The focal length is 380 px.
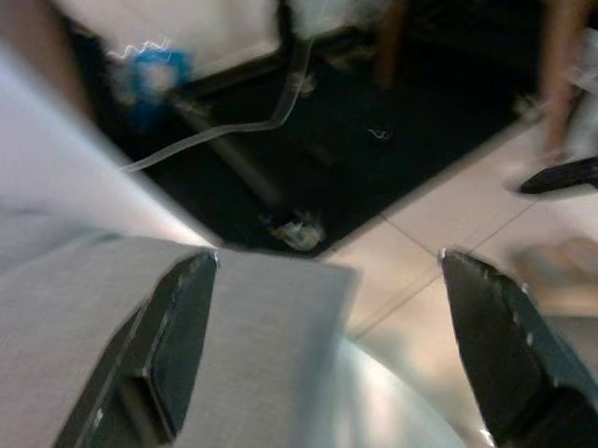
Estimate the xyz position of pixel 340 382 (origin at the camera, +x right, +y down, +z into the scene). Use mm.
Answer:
(26, 111, 267)

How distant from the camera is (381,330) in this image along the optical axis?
80.7cm

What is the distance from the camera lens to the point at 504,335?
0.079 meters

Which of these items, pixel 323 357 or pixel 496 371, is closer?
pixel 496 371

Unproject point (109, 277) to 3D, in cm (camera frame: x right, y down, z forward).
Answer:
(-13.9, 3.9, 27.5)

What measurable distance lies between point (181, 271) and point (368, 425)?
217 mm

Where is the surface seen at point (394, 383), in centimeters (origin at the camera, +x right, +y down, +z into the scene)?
(6.5, 11.3, 27.2)

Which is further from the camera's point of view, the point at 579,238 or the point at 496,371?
the point at 579,238

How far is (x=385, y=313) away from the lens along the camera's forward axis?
2.725ft

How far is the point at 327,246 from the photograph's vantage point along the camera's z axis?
0.938m

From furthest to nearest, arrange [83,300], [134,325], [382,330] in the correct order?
[382,330]
[83,300]
[134,325]

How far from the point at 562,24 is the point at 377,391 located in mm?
1052

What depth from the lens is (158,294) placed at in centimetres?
8.2

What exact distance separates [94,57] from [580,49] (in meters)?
1.191

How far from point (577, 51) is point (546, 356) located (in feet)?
3.954

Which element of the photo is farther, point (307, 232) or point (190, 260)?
point (307, 232)

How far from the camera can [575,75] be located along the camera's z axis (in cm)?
101.4

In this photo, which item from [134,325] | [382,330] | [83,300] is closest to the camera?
[134,325]

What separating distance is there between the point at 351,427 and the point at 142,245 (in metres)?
0.203

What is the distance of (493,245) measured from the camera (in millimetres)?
931

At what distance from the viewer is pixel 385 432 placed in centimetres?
25.2

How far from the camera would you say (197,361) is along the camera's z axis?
9.7 cm

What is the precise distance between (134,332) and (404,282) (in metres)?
0.851
